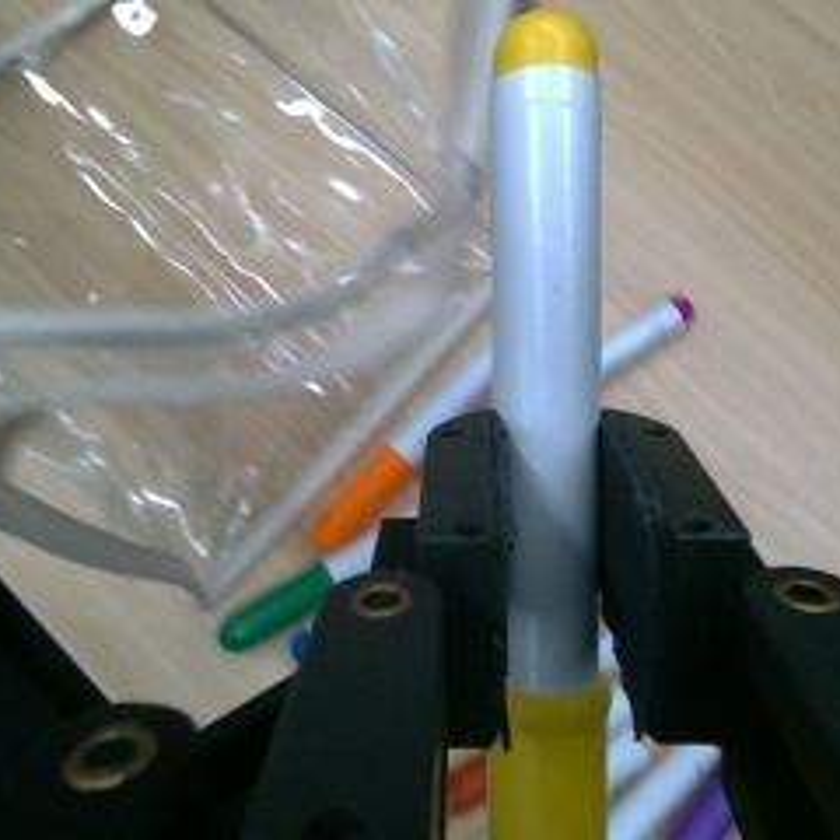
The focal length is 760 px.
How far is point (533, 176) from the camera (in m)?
0.100
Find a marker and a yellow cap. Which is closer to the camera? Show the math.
Marker: at (393, 463), depth ≈ 30.1 cm
Yellow cap: at (547, 36), depth ≈ 10.0 cm
Comparison: 10.0 < 30.1
Answer: yellow cap
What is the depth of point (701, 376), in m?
0.338
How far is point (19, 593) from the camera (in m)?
0.289
